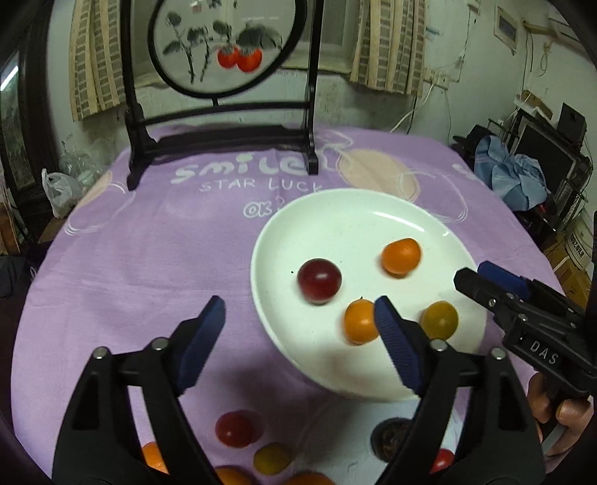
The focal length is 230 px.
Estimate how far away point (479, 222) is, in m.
0.308
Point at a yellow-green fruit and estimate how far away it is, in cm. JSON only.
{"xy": [439, 319], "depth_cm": 16.0}
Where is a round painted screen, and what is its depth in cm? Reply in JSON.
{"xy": [224, 45], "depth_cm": 25.3}
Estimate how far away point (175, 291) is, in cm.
20.4
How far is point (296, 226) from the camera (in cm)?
25.4
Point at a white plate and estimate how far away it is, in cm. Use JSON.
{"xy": [284, 238], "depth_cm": 24.0}
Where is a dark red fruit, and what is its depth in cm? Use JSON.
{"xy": [318, 279], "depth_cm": 18.6}
